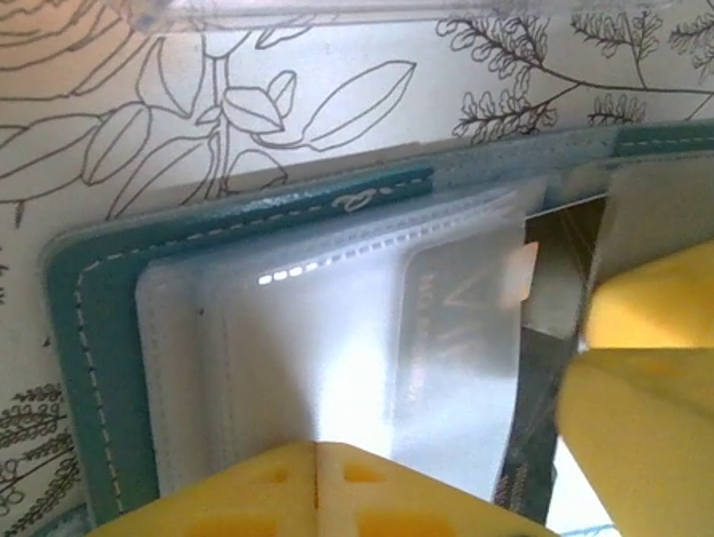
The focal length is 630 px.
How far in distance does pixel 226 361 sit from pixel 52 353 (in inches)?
0.85

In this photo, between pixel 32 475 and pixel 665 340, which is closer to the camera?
pixel 32 475

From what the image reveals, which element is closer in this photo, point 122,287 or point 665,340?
point 122,287

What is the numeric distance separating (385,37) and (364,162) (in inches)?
0.70

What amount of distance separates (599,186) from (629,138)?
0.013 meters

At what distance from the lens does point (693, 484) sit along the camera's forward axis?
0.079m

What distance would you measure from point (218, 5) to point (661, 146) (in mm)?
94

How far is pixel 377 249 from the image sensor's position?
8.9cm

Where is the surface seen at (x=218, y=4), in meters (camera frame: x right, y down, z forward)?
(-0.016, -0.031, 0.070)

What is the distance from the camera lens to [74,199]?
0.226ft

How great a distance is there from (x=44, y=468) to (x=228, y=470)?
0.024m

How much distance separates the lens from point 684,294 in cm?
11.8

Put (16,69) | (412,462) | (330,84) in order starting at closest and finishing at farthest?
(16,69) → (330,84) → (412,462)

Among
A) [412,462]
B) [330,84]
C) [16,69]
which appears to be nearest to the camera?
[16,69]

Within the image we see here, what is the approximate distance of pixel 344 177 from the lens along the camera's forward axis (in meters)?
0.090

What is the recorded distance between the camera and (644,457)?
0.286 ft

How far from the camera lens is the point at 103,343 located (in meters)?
0.074

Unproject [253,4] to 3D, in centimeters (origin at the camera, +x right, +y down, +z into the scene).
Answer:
(-1.2, -3.2, 7.3)

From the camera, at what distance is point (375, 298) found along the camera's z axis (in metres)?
0.091

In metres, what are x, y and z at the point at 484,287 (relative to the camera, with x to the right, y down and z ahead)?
(0.020, 0.003, 0.103)

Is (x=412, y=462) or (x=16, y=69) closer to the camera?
(x=16, y=69)

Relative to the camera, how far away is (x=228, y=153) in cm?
7.8

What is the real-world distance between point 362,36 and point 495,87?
1.13 inches
